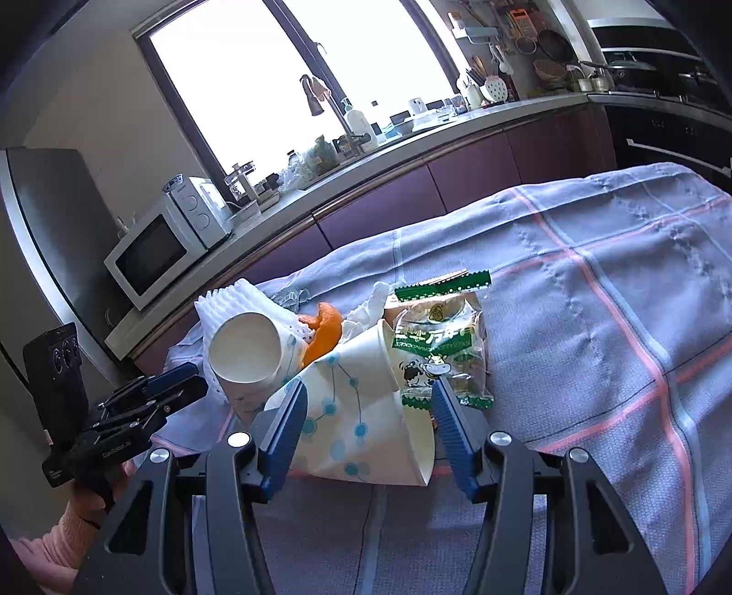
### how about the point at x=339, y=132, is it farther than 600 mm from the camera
Yep

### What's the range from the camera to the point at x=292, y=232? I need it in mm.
Roughly 651 mm

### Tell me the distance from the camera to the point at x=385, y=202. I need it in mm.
Roughly 685 mm

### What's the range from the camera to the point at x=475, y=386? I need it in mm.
Roughly 126 mm

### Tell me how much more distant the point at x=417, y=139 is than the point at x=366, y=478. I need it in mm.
Roughly 517 mm

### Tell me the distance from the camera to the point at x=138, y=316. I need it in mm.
Roughly 772 mm

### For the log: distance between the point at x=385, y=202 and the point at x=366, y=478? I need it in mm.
Roughly 682 mm

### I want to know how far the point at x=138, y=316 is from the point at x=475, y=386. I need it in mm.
Roughly 1099 mm

